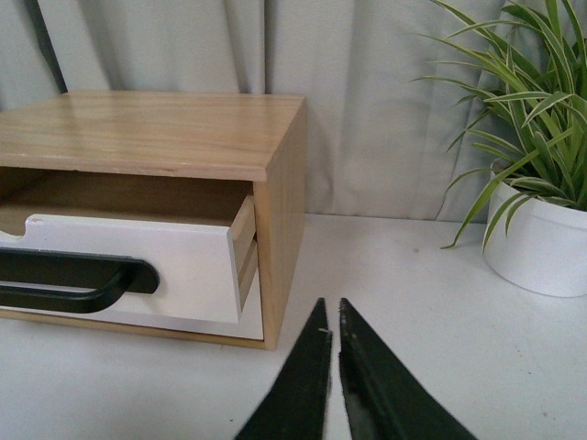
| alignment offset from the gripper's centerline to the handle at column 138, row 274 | 4.5 inches left, then 3.3 inches down. |
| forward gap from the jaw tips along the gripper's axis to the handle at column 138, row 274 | 4.7 inches. |
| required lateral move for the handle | Left. |
